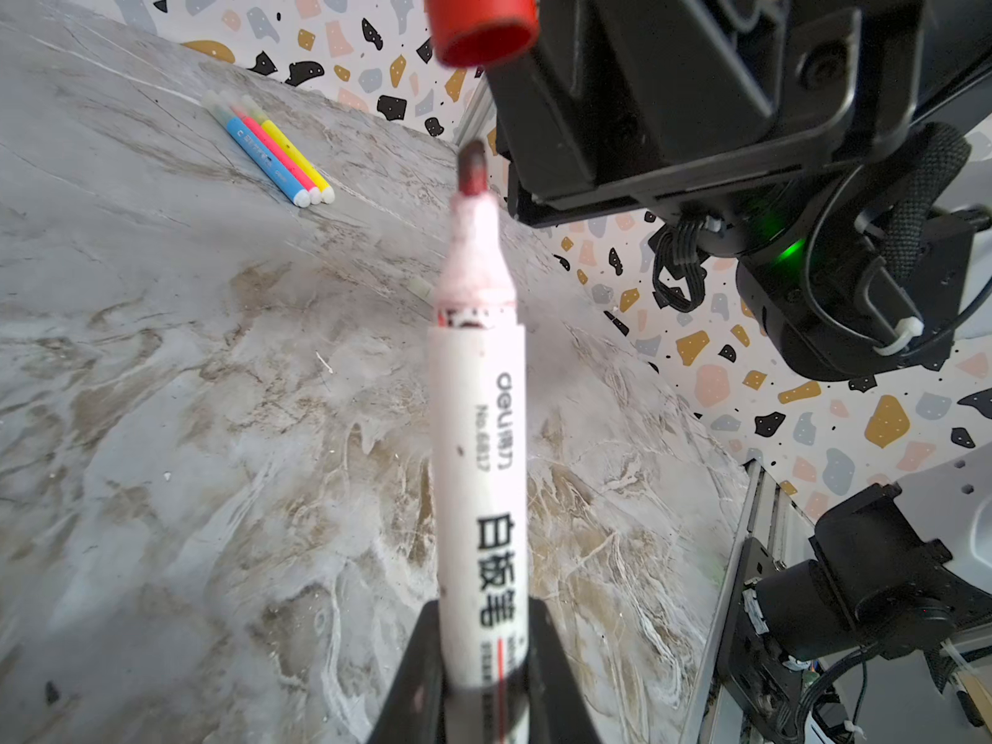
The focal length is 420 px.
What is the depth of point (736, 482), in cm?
55.3
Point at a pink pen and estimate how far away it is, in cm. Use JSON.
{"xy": [227, 97], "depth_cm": 39.1}
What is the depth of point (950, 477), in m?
0.28
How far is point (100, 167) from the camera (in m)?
0.27
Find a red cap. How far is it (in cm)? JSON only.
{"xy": [483, 32], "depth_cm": 6.0}
